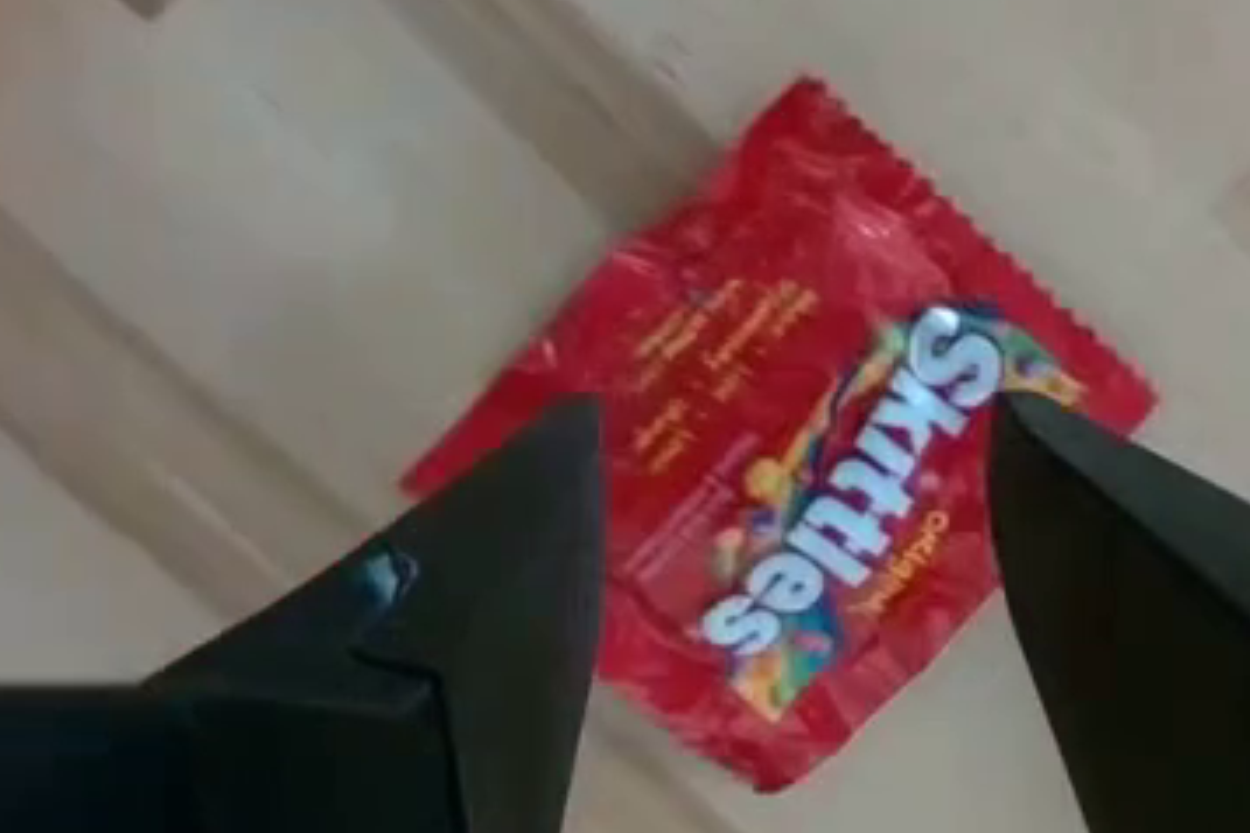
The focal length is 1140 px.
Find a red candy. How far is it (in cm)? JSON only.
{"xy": [800, 334], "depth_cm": 16.0}
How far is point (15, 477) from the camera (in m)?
0.159
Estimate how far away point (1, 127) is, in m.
0.157
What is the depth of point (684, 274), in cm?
16.1
